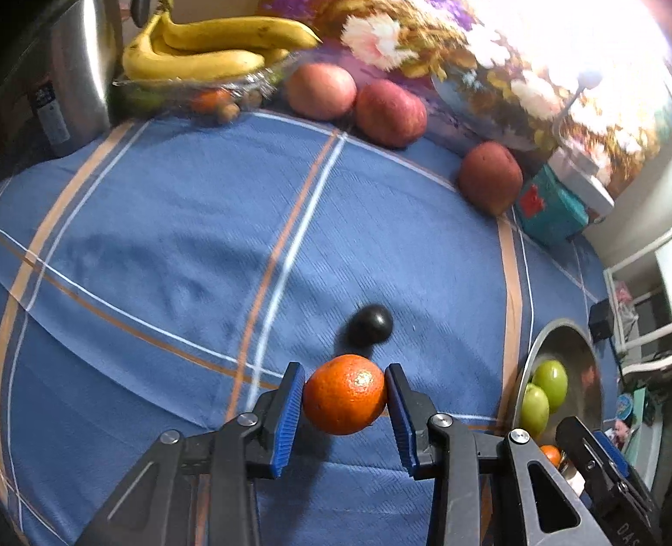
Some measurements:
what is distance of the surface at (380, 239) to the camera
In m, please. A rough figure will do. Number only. 0.20
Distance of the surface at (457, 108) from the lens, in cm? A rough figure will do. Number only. 25
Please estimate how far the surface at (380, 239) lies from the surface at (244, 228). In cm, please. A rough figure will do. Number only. 10
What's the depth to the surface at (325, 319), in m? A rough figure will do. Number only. 0.16
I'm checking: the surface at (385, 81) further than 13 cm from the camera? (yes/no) yes
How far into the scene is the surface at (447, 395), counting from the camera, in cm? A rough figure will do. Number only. 16
